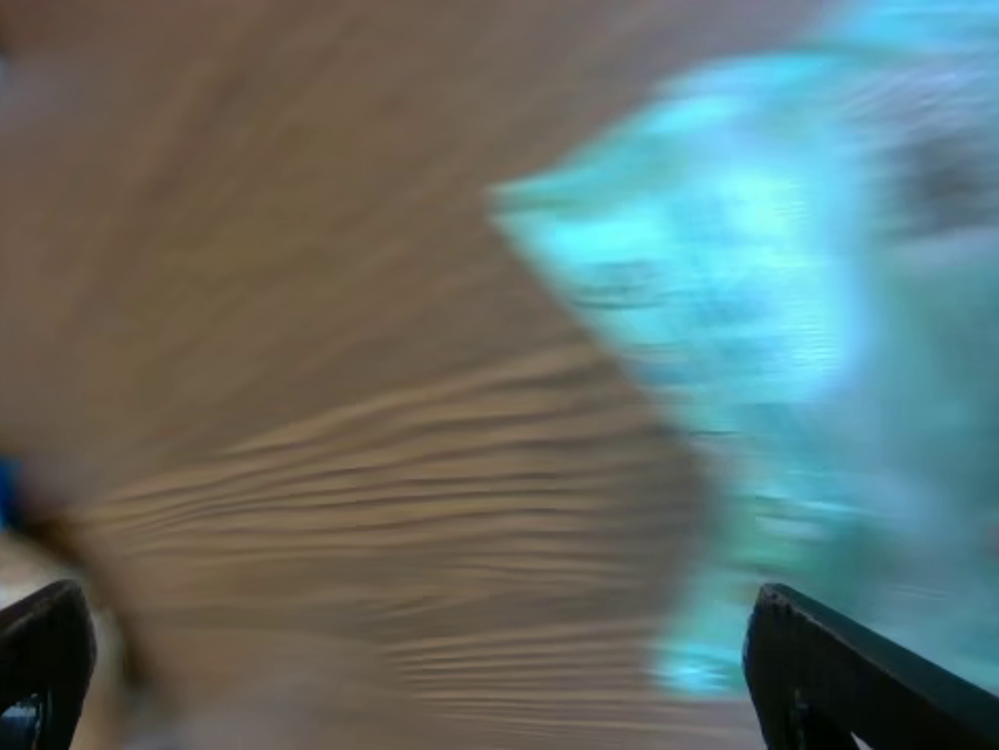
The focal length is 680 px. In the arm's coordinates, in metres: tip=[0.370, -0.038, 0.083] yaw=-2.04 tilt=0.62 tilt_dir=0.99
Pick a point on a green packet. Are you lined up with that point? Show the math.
Green packet: at (818, 215)
Going straight down, the gripper lands at: (642, 402)
Gap right in the picture ≈ 0.030 m
Gap up in the picture ≈ 0.049 m
Picture right, in the arm's axes = (cos(yaw), sin(yaw)) = (cos(-2.04), sin(-2.04)) = (-0.452, -0.892)
Picture up, in the arm's axes = (-sin(yaw), cos(yaw)) = (0.892, -0.452)
Move = gap right * picture right + gap up * picture up = 0.030 * (-0.452, -0.892) + 0.049 * (0.892, -0.452) = (0.030, -0.049) m
Goal = tip + move = (0.370, -0.038) + (0.030, -0.049) = (0.400, -0.087) m
Distance to move = sqrt(0.030^2 + (-0.049)^2) = 0.057 m
Lined up (within 0.02 m)? 0.057 >= 0.02, so no
